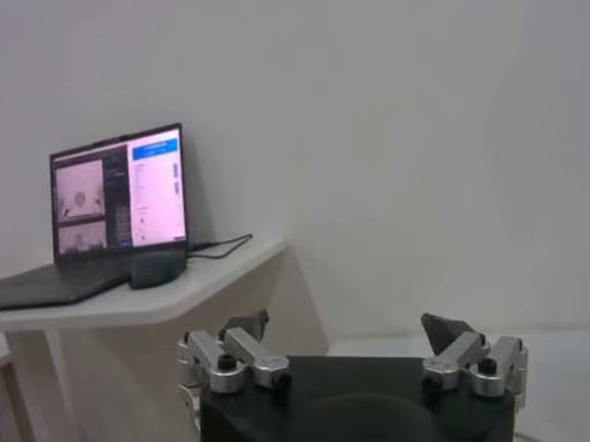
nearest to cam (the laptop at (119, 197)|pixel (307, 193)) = Pixel (307, 193)
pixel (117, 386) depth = 102.7 cm
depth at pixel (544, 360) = 52.9 cm
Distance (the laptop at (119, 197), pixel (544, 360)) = 83.1 cm
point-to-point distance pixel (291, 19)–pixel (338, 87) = 14.6 cm
